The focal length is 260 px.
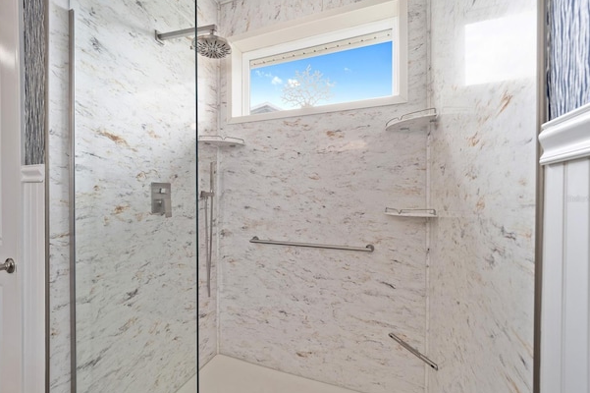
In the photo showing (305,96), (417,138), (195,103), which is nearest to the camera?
(195,103)

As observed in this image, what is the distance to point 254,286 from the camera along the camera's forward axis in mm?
1837

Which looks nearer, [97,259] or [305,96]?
[97,259]

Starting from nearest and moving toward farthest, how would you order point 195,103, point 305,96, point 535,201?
point 535,201 < point 195,103 < point 305,96

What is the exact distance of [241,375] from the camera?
5.69ft

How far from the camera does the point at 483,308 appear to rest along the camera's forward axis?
79 centimetres

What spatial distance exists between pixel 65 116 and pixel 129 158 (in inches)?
11.2

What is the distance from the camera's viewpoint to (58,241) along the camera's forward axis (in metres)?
1.00

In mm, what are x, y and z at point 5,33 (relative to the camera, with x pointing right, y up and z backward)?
(-1198, 672, -1040)

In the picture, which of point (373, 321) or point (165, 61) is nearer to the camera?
point (165, 61)

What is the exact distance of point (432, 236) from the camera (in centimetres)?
144

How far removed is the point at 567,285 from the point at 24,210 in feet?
5.40

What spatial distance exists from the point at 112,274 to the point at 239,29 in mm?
1792

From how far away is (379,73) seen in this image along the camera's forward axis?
5.54 ft

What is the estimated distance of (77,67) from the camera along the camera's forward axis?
103 cm

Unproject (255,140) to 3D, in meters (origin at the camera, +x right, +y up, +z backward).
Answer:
(-0.28, 0.40, -1.83)

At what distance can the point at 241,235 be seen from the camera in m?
1.88

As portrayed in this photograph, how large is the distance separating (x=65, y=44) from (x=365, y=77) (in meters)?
1.56

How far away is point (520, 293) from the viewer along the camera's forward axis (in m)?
0.60

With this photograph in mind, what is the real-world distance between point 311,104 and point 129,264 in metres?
1.42

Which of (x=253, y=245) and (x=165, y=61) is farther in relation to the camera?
(x=253, y=245)

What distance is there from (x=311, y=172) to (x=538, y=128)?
1.24 metres

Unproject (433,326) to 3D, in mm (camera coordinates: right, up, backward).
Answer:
(729, -688, -1385)
